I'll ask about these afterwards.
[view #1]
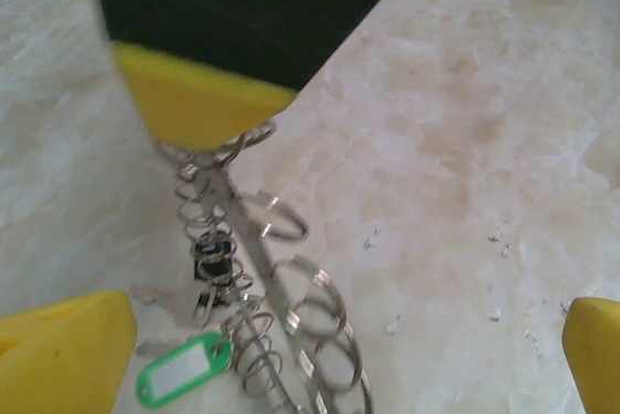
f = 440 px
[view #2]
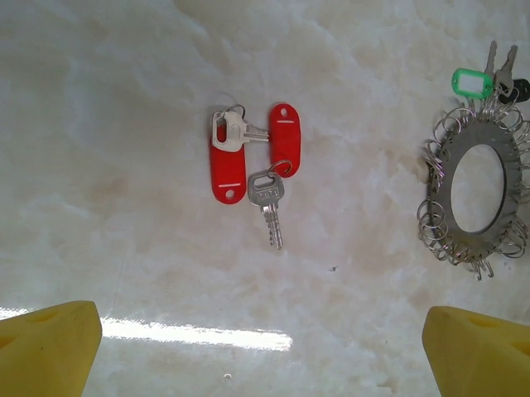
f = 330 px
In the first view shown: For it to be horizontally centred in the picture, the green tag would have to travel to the right.
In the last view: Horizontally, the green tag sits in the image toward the right.
